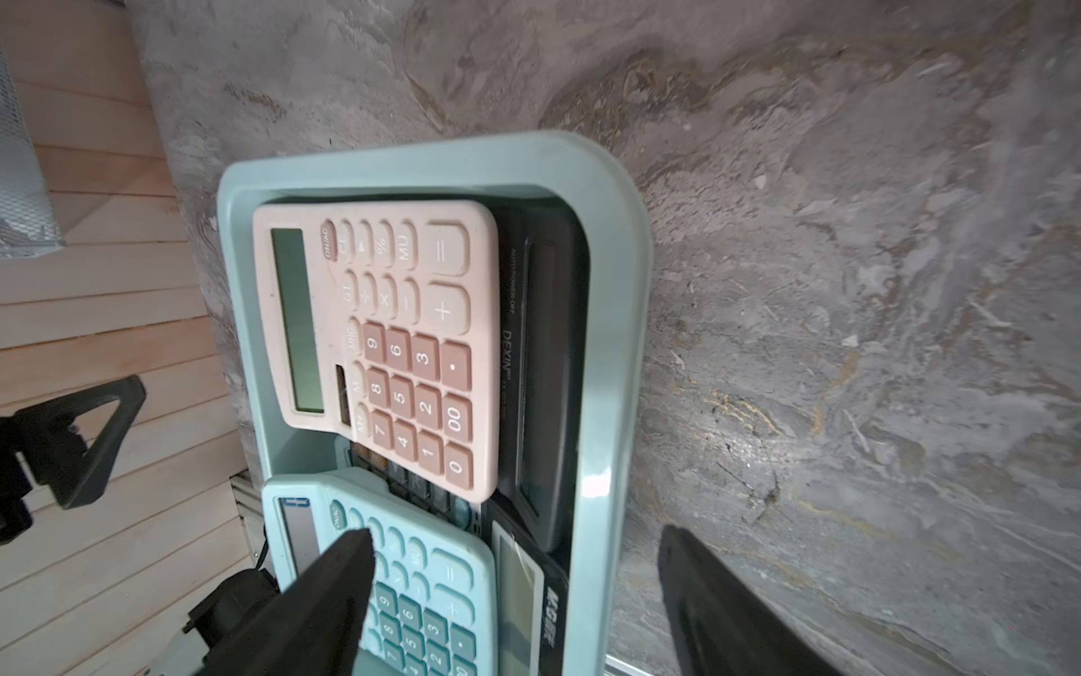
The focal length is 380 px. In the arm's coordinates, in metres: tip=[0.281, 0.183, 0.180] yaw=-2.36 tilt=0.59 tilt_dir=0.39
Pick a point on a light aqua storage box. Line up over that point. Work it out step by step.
Light aqua storage box: pixel (531, 165)
Where the gripper would land: (576, 475)
Gap right in the image ≈ -0.014 m
Gap up in the image ≈ 0.088 m
Image right, in the arm's axes = (cos(yaw), sin(yaw)) = (cos(-2.36), sin(-2.36)) = (-0.710, -0.704)
Image up, in the arm's axes = (-sin(yaw), cos(yaw)) = (0.704, -0.710)
Move = gap right × image right + gap up × image up = -0.014 × (-0.710, -0.704) + 0.088 × (0.704, -0.710) = (0.072, -0.053) m
Goal = tip + move = (0.281, 0.183) + (0.072, -0.053) = (0.353, 0.130) m
Length of the move = √(0.072² + (-0.053)²) = 0.089 m
Already lined up (within 0.02 m)? 0.089 ≥ 0.02, so no
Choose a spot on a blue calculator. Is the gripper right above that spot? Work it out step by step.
Blue calculator: pixel (429, 621)
Where the gripper would land: (576, 475)
Gap right in the image ≈ -0.082 m
Gap up in the image ≈ -0.116 m
Image right, in the arm's axes = (cos(yaw), sin(yaw)) = (cos(-2.36), sin(-2.36)) = (-0.710, -0.704)
Image up, in the arm's axes = (-sin(yaw), cos(yaw)) = (0.704, -0.710)
Move = gap right × image right + gap up × image up = -0.082 × (-0.710, -0.704) + (-0.116) × (0.704, -0.710) = (-0.023, 0.140) m
Goal = tip + move = (0.281, 0.183) + (-0.023, 0.140) = (0.258, 0.323) m
Length of the move = √((-0.023)² + 0.140²) = 0.142 m
Lined up (within 0.02 m)? 0.142 ≥ 0.02, so no
